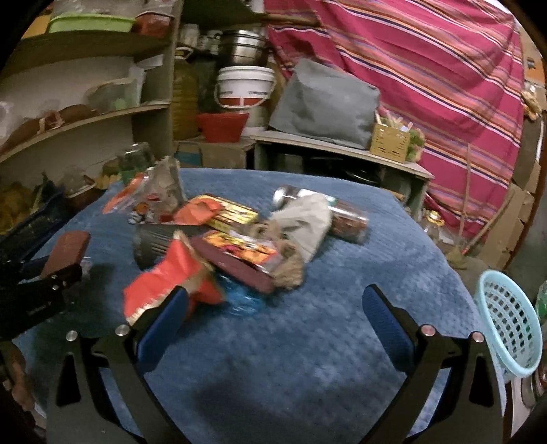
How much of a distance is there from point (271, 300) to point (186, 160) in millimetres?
786

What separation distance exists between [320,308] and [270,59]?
4.226 ft

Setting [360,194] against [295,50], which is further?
[295,50]

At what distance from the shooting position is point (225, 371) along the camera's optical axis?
0.138 m

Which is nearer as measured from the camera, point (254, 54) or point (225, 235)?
point (225, 235)

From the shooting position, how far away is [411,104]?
0.847 m

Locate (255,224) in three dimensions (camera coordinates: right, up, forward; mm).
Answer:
(-24, -1, 270)

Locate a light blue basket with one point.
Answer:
[509,321]

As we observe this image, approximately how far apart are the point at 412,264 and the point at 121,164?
46.7 cm

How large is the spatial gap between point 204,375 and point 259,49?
4.000 ft

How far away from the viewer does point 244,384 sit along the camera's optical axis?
130mm

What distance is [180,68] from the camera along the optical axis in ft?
2.319

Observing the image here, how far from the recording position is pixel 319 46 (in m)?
0.809

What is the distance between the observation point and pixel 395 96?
33.63 inches

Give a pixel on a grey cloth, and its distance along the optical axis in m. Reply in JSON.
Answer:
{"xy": [304, 219], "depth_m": 0.275}

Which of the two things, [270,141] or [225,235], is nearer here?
[225,235]

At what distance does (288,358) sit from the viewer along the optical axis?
15.3 cm

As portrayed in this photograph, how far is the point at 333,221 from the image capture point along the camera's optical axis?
304 millimetres

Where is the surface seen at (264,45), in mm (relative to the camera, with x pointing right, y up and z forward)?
(-54, 925, 800)
